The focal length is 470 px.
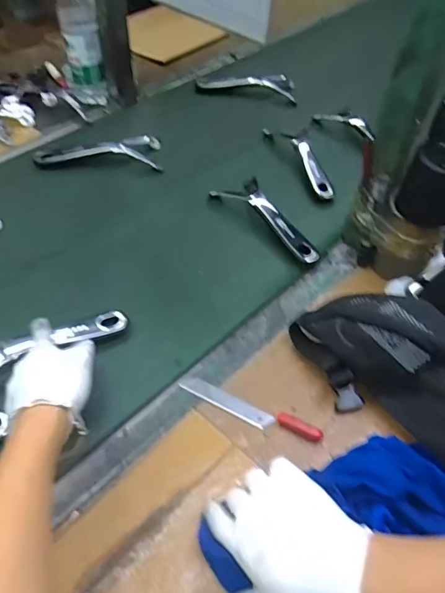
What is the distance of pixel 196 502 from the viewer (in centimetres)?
43.7

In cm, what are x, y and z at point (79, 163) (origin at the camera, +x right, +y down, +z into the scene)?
(-23.1, -21.4, 74.8)

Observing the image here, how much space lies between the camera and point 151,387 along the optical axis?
0.520 meters

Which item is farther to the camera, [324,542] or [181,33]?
[181,33]

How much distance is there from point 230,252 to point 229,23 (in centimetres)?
29.2

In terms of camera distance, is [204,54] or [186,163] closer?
[186,163]

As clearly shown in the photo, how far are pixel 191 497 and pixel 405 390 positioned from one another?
9.65 inches

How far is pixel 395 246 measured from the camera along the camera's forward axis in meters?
0.575

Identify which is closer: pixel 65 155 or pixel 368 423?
pixel 368 423

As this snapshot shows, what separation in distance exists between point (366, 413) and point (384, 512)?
11.5cm

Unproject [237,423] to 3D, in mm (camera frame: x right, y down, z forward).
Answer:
(16, 135, 492)

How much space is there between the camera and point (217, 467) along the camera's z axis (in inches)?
17.99

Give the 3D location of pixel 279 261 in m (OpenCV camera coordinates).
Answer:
(0.080, -0.049, 0.653)

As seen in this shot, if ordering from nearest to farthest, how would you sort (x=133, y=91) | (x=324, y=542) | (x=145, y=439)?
(x=324, y=542) → (x=145, y=439) → (x=133, y=91)

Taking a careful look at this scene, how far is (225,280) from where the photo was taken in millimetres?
653

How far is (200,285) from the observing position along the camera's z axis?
64.6cm

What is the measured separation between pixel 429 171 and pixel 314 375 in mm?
262

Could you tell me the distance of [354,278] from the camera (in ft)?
2.084

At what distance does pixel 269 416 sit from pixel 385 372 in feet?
0.441

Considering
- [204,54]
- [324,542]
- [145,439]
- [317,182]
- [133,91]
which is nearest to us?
[324,542]

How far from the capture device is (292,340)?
55.1cm

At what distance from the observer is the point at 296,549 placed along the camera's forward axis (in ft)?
1.111

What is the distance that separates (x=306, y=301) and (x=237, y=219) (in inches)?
6.97
